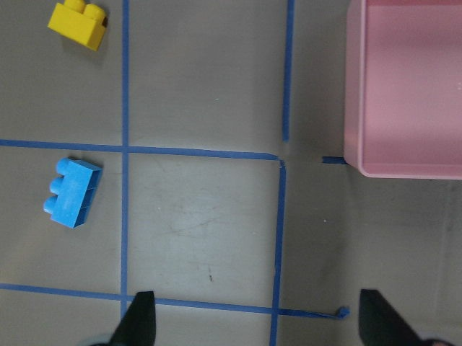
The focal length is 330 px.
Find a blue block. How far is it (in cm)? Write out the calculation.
Location: (74, 189)
Opposite edges: (61, 223), (82, 160)
Size in the image = √((82 - 61)² + (223 - 160)²) = 66 px
Actual size ≈ 9.7 cm
Depth = focal length × actual size / size in the image = 330 × 9.7 / 66 = 48.5 cm
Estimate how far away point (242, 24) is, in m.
0.481
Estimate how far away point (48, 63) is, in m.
0.506
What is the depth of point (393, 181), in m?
0.487
